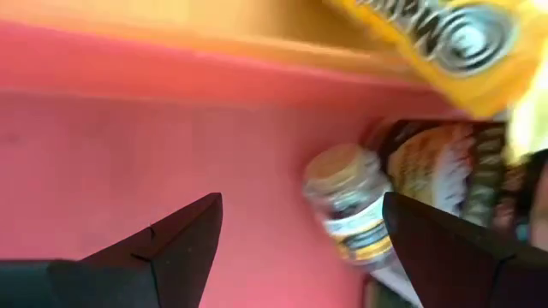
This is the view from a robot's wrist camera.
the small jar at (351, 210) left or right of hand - right
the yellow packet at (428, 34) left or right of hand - right
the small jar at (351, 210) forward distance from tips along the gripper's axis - 1.3 centimeters
